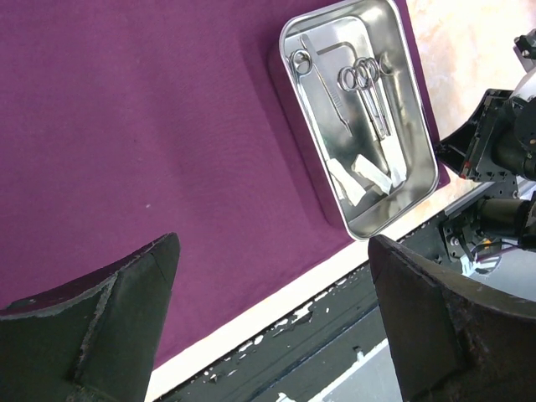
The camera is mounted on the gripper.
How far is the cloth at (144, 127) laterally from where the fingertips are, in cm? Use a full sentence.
Relative to the jaws, the side-to-side position of the cloth at (144, 127) is 12 cm to the left.
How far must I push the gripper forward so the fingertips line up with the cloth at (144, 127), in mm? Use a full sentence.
The forward offset of the cloth at (144, 127) from the gripper's fingertips along the approach axis is 155 mm.
